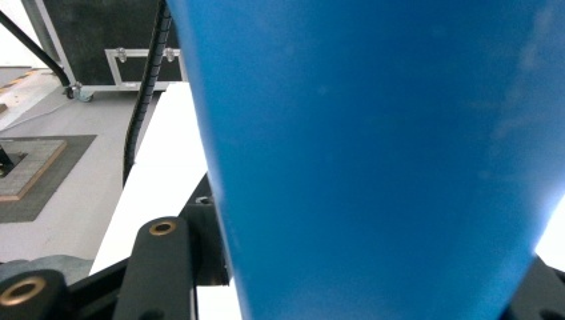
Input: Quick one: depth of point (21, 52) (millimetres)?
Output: Estimated at 2232 mm.
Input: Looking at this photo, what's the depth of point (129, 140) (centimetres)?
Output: It's roughly 30.8 cm from the lens.
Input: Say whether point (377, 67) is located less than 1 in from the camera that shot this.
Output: no
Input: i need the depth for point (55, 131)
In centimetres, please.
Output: I'd estimate 161.7 cm.
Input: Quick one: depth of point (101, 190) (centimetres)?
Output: It's about 126.2 cm away.
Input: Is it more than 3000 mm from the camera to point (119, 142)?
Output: no
